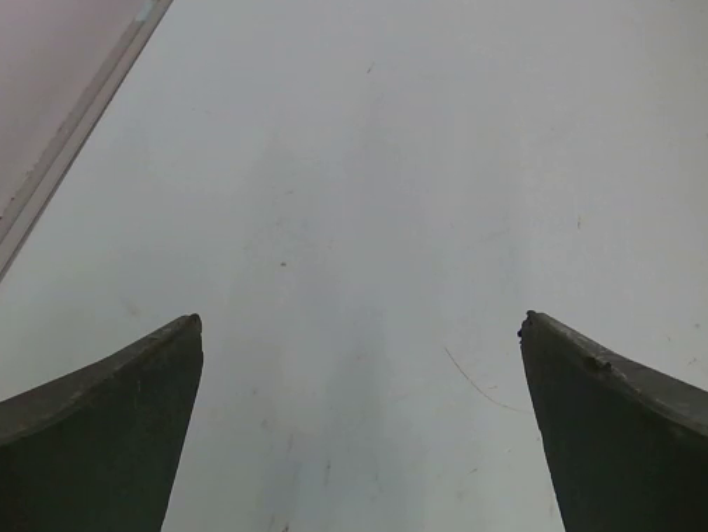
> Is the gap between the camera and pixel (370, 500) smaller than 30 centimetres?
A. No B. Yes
B.
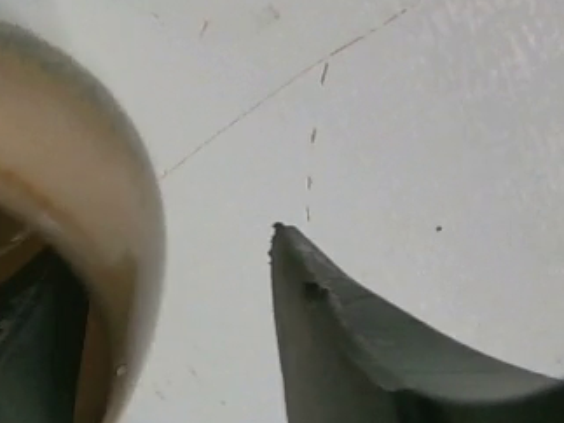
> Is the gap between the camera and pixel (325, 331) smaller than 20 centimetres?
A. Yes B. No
A.
